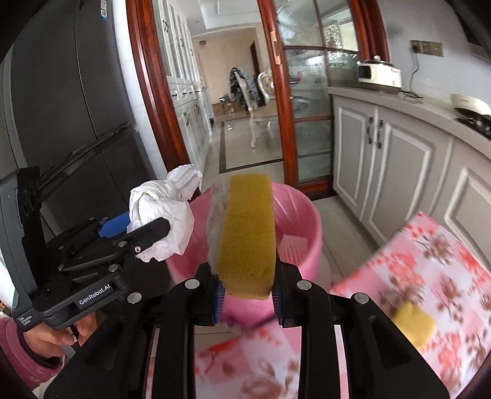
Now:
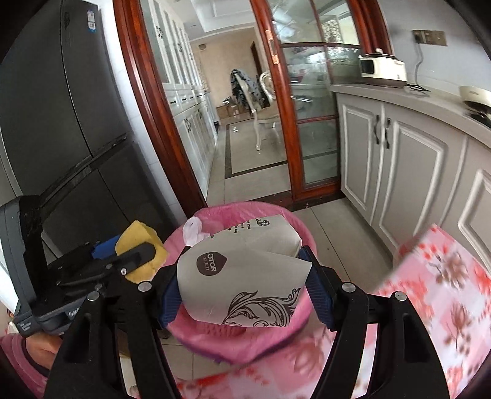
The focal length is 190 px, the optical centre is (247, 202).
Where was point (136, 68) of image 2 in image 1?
[143, 59]
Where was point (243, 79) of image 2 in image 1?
[242, 77]
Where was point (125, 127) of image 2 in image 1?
[128, 115]
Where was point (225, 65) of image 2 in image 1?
[223, 63]
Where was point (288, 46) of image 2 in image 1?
[288, 48]
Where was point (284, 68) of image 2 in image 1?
[285, 69]
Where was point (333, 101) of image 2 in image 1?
[329, 102]
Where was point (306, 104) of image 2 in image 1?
[302, 105]
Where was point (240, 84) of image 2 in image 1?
[238, 82]
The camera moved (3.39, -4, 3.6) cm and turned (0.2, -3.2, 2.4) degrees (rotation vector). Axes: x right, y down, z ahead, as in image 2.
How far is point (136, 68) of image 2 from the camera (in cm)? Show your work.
In image 1: (143, 59)
Lens distortion: too large to triangulate
Depth by eye: about 67.8 cm
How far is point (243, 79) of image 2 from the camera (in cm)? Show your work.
In image 1: (242, 77)
Lens distortion: too large to triangulate
Depth by eye: about 193.9 cm
